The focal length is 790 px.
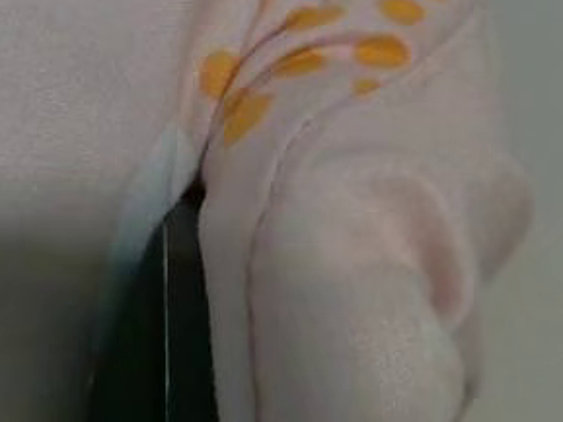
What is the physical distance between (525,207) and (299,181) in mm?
41

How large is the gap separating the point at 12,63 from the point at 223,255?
0.110 ft

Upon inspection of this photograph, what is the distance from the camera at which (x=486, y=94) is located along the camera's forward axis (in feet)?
0.38

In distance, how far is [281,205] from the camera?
76 mm

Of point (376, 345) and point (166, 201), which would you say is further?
point (166, 201)

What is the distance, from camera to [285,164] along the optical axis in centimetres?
8.2

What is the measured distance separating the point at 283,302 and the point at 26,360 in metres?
0.03

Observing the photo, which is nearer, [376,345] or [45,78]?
[376,345]

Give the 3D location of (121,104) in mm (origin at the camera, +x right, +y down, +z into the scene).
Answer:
(-19, -12, 91)

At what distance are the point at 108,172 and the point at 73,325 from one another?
1.7 cm

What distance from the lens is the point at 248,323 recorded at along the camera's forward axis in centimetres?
7.2

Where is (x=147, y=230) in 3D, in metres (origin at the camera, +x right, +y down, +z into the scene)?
(-0.015, 0.002, 0.089)

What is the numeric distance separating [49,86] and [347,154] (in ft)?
0.11

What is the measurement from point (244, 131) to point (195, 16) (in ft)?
0.06

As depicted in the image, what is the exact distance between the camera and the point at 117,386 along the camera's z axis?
73 mm

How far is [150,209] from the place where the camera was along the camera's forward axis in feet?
0.29

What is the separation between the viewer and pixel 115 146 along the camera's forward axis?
0.292 ft

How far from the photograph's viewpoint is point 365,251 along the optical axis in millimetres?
71

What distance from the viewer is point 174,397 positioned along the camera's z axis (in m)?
0.07

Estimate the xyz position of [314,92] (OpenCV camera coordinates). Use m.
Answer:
(0.004, -0.014, 0.096)
